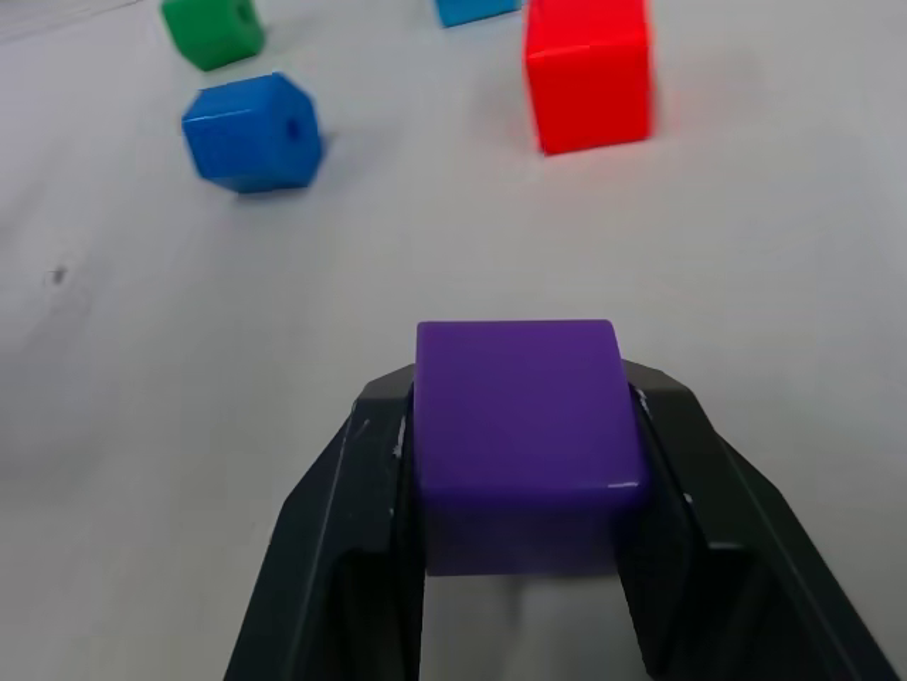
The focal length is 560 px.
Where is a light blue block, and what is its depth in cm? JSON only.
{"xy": [250, 131], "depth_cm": 15.6}
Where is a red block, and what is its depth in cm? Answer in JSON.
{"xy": [587, 46], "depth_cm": 12.6}
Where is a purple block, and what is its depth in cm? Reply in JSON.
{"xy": [530, 464], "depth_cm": 6.7}
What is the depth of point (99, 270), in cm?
18.0
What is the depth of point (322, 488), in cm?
6.3
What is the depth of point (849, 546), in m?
0.08
